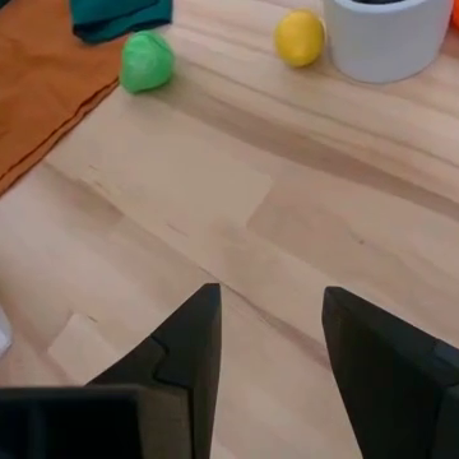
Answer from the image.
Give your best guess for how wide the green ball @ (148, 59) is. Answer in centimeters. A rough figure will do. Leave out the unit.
5

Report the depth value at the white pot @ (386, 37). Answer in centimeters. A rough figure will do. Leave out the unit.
30

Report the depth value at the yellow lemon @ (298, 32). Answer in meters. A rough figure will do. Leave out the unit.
0.34

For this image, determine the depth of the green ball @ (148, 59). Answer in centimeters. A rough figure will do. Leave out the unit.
38

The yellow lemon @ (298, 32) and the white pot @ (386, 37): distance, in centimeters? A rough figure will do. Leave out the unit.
7

